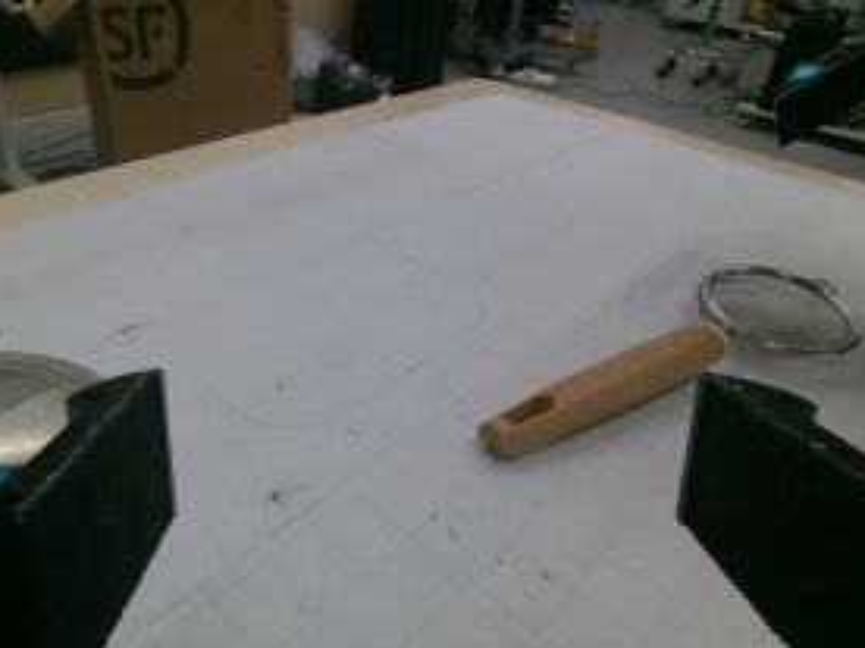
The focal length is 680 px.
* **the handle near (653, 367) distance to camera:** 27 cm
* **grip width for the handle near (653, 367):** 2 cm
